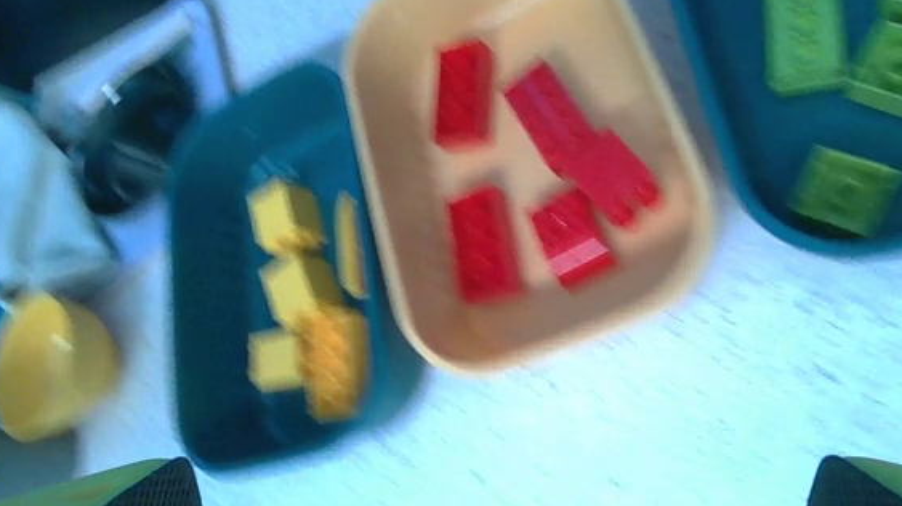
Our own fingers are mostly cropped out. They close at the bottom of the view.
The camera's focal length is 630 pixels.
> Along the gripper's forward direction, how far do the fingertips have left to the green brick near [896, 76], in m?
About 0.215 metres.
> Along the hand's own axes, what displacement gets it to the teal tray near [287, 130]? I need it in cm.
The TCP reaches the teal tray near [287, 130] after a tool-frame translation of 15.4 centimetres to the left, 4.6 centimetres down and 38.1 centimetres forward.
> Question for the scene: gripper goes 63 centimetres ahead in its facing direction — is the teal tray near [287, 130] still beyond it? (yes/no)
no
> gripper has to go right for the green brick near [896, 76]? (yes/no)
yes
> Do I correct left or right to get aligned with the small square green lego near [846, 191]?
Confirmed: right.
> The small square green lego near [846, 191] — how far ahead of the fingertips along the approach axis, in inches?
7.6 inches forward.
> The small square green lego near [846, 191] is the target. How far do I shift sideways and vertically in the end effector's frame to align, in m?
The gripper should go 0.154 metres to the right and 0.024 metres down.
